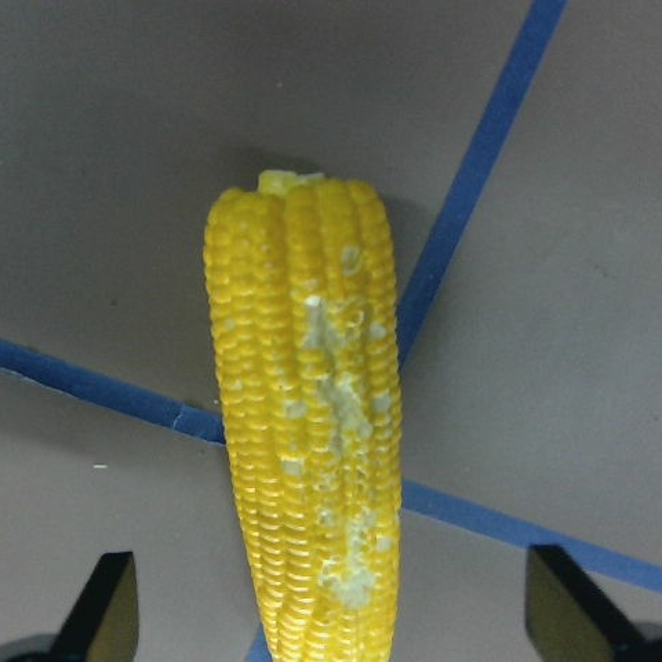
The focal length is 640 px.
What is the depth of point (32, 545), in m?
0.216
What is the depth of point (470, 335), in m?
0.213
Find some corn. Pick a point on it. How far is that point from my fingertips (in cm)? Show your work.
Where the fingertips would meet: pixel (326, 563), depth: about 16.0 cm
Corn: pixel (298, 248), depth: about 15.6 cm
Ahead = object depth - fingertip depth = 15.6 - 16.0 = -0.4 cm
Right of the fingertips: about -0.7 cm
Down from the fingertips: about -7.8 cm
Total distance = sqrt(ahead^2 + right^2 + down^2) = sqrt((-0.4)^2 + (-0.7)^2 + (-7.8)^2) = 7.8 cm
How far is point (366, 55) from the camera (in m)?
0.190
